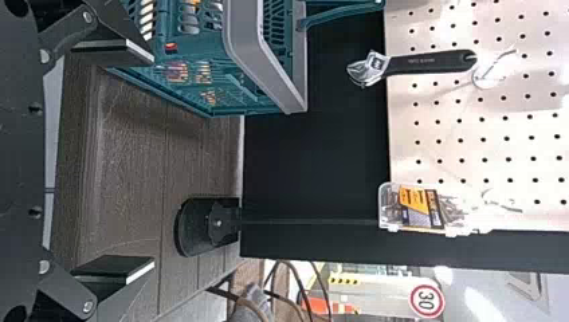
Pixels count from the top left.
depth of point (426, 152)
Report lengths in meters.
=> It's 0.473 meters away.
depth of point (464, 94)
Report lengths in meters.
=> It's 0.469 meters away.
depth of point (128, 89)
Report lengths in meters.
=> It's 0.314 meters away.
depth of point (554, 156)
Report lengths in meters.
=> It's 0.425 meters away.
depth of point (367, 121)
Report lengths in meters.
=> It's 0.522 meters away.
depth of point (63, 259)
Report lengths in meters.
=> It's 0.247 meters away.
